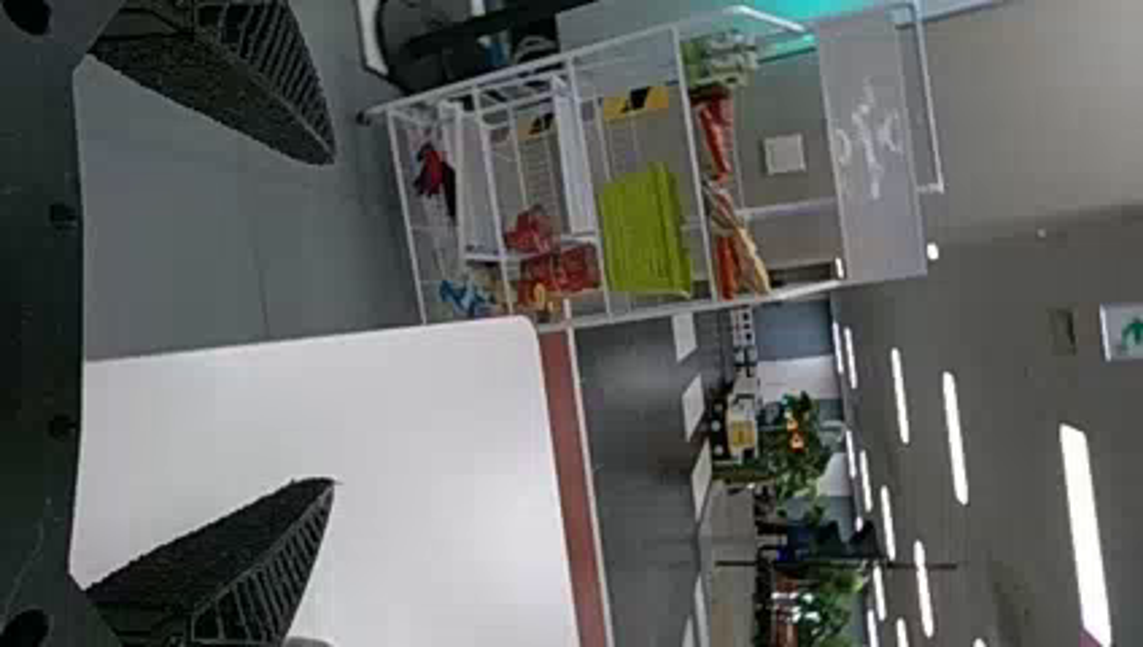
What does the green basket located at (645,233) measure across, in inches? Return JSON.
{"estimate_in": 9.0}
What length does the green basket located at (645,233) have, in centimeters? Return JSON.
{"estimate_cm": 32.4}
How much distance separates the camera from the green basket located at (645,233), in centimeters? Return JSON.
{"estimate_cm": 152.2}
